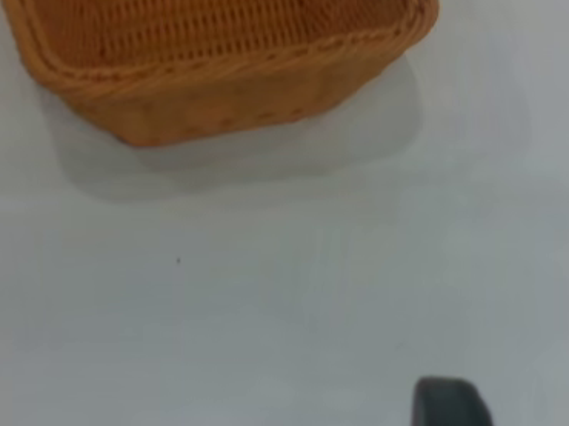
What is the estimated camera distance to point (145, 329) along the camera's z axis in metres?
0.452

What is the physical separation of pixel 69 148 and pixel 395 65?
192mm

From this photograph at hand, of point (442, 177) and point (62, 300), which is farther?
point (442, 177)

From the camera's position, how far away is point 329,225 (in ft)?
1.598

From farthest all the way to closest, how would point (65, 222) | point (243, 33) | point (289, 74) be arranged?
1. point (243, 33)
2. point (65, 222)
3. point (289, 74)

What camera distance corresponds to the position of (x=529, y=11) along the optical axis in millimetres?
570

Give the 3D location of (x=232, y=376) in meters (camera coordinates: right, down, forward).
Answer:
(-0.024, 0.077, 0.443)

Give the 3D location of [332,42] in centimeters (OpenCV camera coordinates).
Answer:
(2.2, -7.8, 42.5)

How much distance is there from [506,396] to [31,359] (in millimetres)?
225

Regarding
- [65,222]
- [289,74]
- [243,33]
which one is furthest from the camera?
[243,33]

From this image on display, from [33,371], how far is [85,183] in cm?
10.6

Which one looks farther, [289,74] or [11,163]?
[11,163]

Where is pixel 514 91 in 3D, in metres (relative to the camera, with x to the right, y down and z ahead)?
(0.130, -0.069, 0.539)

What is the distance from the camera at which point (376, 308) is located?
0.465 meters

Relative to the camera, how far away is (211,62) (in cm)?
41.6

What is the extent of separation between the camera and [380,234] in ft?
1.595

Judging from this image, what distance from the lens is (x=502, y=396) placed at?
1.463 ft

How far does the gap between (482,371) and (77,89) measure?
0.230m

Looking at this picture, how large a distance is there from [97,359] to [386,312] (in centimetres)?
14.2

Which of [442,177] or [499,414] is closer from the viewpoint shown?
[499,414]

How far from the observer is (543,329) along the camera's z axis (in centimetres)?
46.4

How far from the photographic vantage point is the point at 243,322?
45.7cm

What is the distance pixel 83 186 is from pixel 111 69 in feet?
0.325
